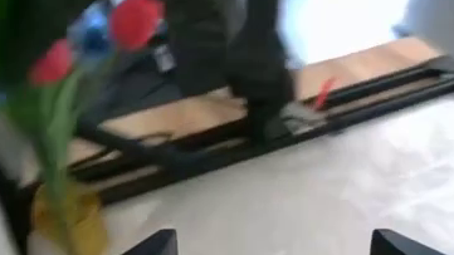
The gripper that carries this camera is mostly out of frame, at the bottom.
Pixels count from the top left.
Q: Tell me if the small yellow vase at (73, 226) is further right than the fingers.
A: No.
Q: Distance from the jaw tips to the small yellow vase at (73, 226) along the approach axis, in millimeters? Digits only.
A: 318
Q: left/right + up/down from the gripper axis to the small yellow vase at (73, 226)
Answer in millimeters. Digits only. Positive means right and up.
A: [-207, -155]
